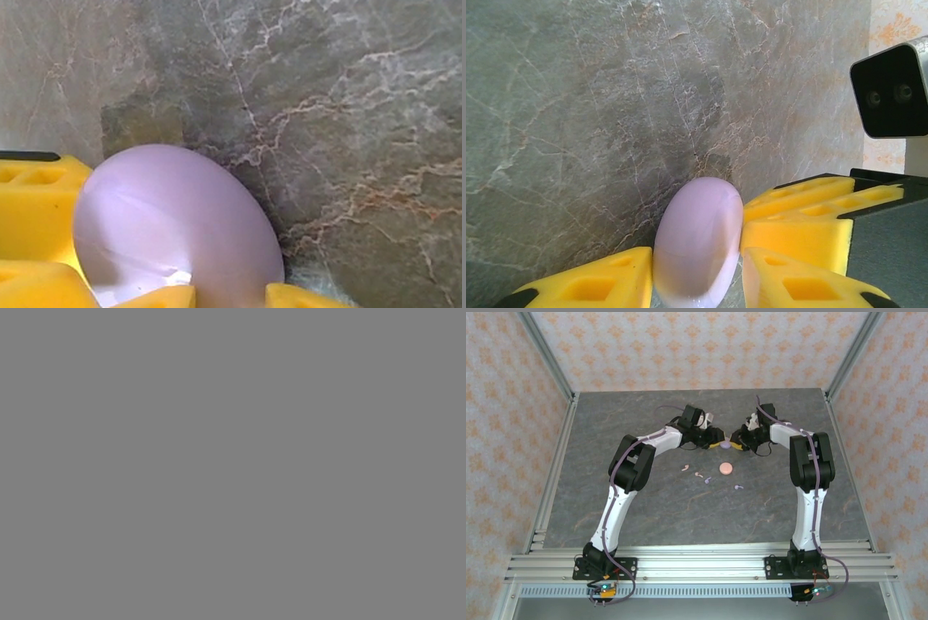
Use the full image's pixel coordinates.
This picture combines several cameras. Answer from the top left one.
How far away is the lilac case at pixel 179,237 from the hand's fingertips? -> 1.6 cm
